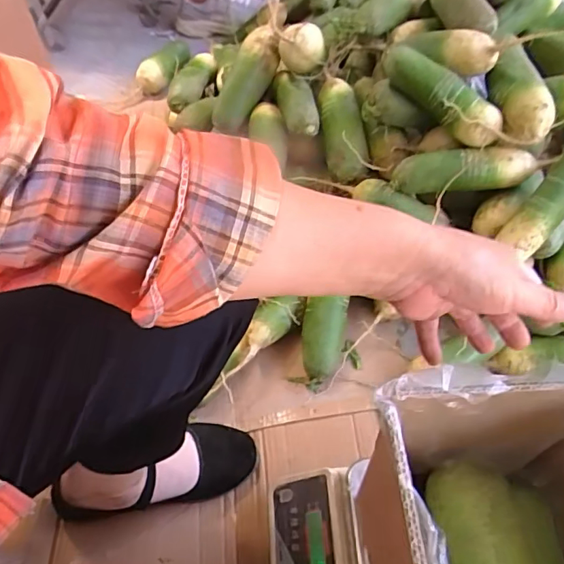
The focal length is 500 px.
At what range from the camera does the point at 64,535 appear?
58.7 cm

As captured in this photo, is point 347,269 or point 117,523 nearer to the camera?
point 347,269

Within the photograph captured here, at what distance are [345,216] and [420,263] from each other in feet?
0.17

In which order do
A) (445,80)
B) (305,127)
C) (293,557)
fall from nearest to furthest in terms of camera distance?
(293,557), (445,80), (305,127)

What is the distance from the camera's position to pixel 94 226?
24.6cm

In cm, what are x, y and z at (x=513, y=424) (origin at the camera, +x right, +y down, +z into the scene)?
(15.0, 9.2, 33.1)

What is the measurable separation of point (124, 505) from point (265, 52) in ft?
2.13

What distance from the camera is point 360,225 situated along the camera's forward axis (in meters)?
0.29

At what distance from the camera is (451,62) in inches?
27.31

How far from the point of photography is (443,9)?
2.659ft

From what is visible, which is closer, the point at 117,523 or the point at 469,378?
the point at 469,378

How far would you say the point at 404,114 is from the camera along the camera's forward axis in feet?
2.35

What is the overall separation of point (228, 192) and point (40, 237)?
0.09 m

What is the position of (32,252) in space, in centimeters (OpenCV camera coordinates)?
(-12.3, -1.4, 24.5)

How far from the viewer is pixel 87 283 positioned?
27.9cm

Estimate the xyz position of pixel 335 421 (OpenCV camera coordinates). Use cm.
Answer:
(7.0, 18.5, 66.8)

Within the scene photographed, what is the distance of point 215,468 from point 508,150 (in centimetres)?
55.1

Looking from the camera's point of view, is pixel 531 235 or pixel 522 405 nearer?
pixel 522 405

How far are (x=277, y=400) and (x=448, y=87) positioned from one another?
466 mm

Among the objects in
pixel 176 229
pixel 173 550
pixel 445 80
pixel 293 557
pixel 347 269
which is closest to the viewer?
pixel 176 229

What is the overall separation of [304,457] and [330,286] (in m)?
0.43

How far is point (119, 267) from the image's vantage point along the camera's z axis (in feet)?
0.85

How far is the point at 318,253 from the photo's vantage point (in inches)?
11.31
